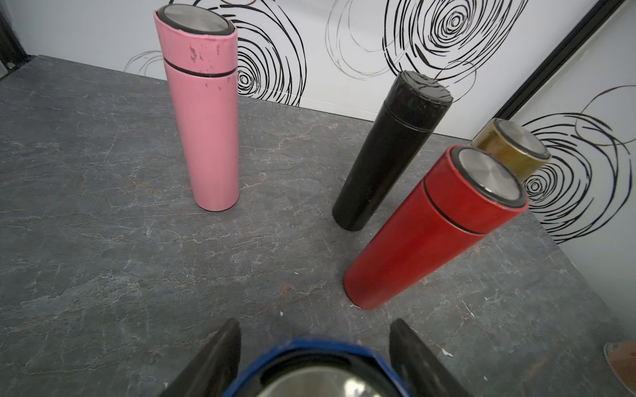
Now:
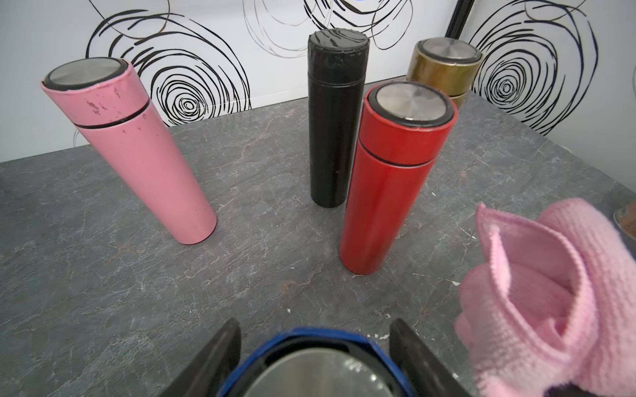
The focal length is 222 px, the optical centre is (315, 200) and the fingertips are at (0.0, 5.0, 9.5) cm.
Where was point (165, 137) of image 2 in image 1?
[233, 104]
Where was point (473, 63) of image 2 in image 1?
[541, 159]
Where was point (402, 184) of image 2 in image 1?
[447, 242]
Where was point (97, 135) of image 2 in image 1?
[181, 78]
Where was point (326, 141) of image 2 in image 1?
[373, 169]
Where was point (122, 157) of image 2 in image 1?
[191, 107]
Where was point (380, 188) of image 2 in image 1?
[423, 237]
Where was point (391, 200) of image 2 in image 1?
[428, 252]
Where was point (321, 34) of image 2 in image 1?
[414, 76]
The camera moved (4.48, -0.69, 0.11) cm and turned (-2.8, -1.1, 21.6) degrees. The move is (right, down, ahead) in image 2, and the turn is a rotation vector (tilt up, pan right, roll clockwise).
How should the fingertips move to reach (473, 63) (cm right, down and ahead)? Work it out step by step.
Same point in image 1: (541, 159)
Lens distortion: small
Corrected for the turn = (541, 159) rotated by (2.8, 1.1, -21.6) degrees = (520, 62)
Disparity in x = 520 - 473 = 47 px
Pixels from centre = 520 - 315 = 205 px
Depth = (focal length × move right - pixels from centre × move ahead) / disparity = (222 × 4.48 - 205 × 0.11) / 47 = (994.56 - 22.55) / 47 = 972.01 / 47 = 20.7 cm
Right of the camera ≈ 14.7 cm
Down from the camera ≈ -12.0 cm
From the fingertips = (right, down, depth) - fingertips = (14.7, -12.0, 20.7) - (0.0, 5.0, 9.5) = (14.7, -17.0, 11.2) cm
If I closed now, would that point be between the fingertips? no
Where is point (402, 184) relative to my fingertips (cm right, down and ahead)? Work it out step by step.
Same point in image 1: (447, 242)
Lens distortion: small
Corrected for the turn = (447, 242) rotated by (2.8, 1.1, -21.6) degrees = (457, 179)
Disparity in x = 457 - 402 = 55 px
Pixels from centre = 457 - 315 = 142 px
Depth = (focal length × move right - pixels from centre × move ahead) / disparity = (222 × 4.48 - 142 × 0.11) / 55 = (994.56 - 15.62) / 55 = 978.94 / 55 = 17.8 cm
Right of the camera = (x - centre x) × depth / focal length = (402 - 315) × 17.8 / 222 = 7.0 cm
Down from the camera = (y - centre y) × depth / focal length = (184 - 200) × 17.8 / 222 = -1.3 cm
From the fingertips = (right, down, depth) - fingertips = (7.0, -1.3, 17.8) - (0.0, 5.0, 9.5) = (7.0, -6.3, 8.3) cm
If I closed now, would that point be between the fingertips? no
